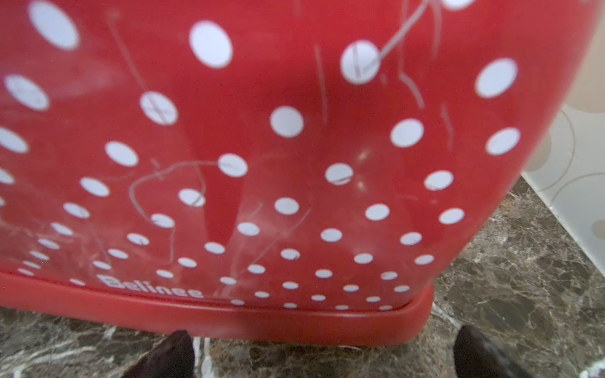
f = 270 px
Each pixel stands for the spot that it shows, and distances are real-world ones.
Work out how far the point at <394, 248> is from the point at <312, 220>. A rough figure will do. 3 centimetres
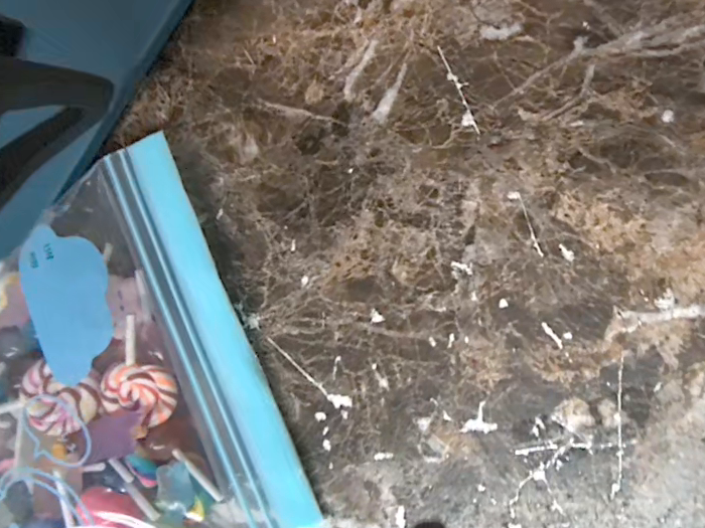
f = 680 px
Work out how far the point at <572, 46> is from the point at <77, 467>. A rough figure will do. 24 centimetres
